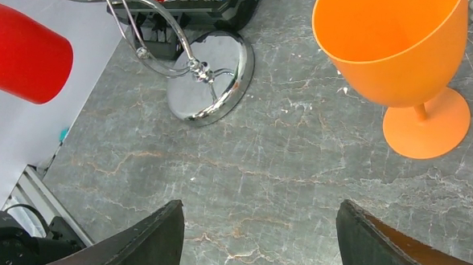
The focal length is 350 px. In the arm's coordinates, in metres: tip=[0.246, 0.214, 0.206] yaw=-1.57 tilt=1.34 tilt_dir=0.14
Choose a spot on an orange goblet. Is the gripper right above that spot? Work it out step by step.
Orange goblet: at (389, 30)
Going straight down, the gripper lands at: (376, 262)
Offset right in the picture ≈ 0.056 m
Offset up in the picture ≈ 0.147 m
Picture right, in the arm's axes = (cos(yaw), sin(yaw)) = (cos(-1.57), sin(-1.57)) = (0.001, -1.000)
Picture up, in the arm's axes = (-sin(yaw), cos(yaw)) = (1.000, 0.001)
Move = offset right * picture right + offset up * picture up = 0.056 * (0.001, -1.000) + 0.147 * (1.000, 0.001) = (0.147, -0.056) m
Target = tip + move = (0.246, 0.214) + (0.147, -0.056) = (0.393, 0.158) m
Length of the move = sqrt(0.147^2 + (-0.056)^2) = 0.157 m
Lined up (within 0.02 m)? 0.157 >= 0.02, so no
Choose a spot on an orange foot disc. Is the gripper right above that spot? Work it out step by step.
Orange foot disc: at (420, 140)
Going straight down, the gripper lands at: (376, 262)
Offset right in the picture ≈ 0.054 m
Offset up in the picture ≈ 0.104 m
Picture right, in the arm's axes = (cos(yaw), sin(yaw)) = (cos(-1.57), sin(-1.57)) = (0.001, -1.000)
Picture up, in the arm's axes = (-sin(yaw), cos(yaw)) = (1.000, 0.001)
Move = offset right * picture right + offset up * picture up = 0.054 * (0.001, -1.000) + 0.104 * (1.000, 0.001) = (0.104, -0.054) m
Target = tip + move = (0.246, 0.214) + (0.104, -0.054) = (0.350, 0.160) m
Length of the move = sqrt(0.104^2 + (-0.054)^2) = 0.117 m
Lined up (within 0.02 m)? 0.117 >= 0.02, so no
